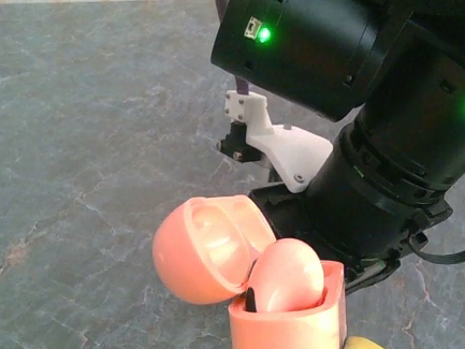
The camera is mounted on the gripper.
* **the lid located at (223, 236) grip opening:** 20 mm
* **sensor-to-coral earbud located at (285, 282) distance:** 80 mm
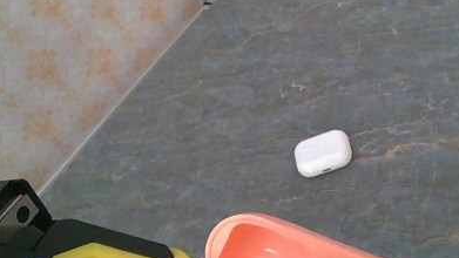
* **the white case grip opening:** 40 mm
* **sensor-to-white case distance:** 473 mm
